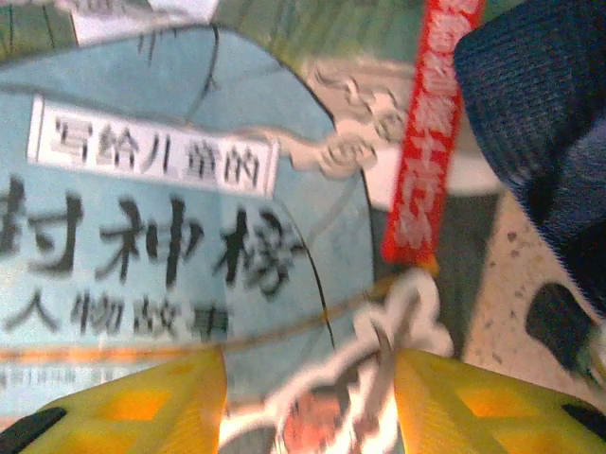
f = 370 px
How much distance separates the camera from the surface at (220, 172)? Reply in plain English.
It's 0.096 m away.

I need to know: is the surface at (400, 295) over 0.05 m from the camera?
yes

How much distance separates the camera from the surface at (337, 391)? Reply in plain English.
About 0.103 m.

